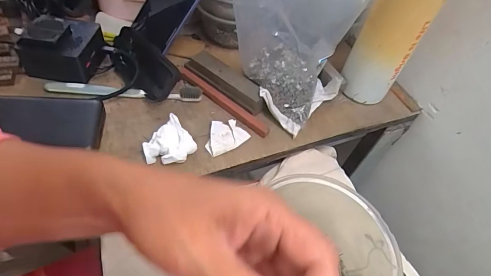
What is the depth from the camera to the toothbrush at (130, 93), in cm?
41.6
